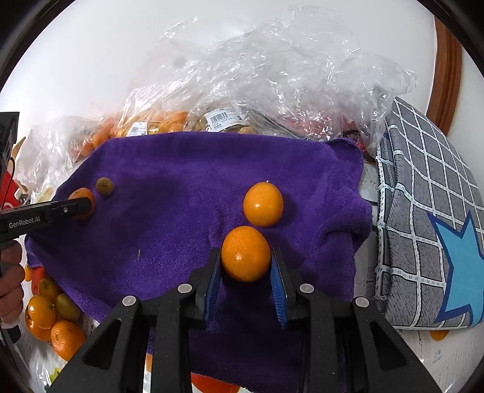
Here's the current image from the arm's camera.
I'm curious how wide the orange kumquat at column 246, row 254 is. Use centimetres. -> 2.9cm.
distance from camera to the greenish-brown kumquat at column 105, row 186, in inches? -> 6.9in.
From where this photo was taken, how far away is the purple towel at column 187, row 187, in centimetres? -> 18.6cm.
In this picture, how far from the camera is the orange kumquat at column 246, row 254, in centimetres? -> 10.1cm.
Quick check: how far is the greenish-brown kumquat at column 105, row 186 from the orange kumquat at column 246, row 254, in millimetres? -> 191mm.
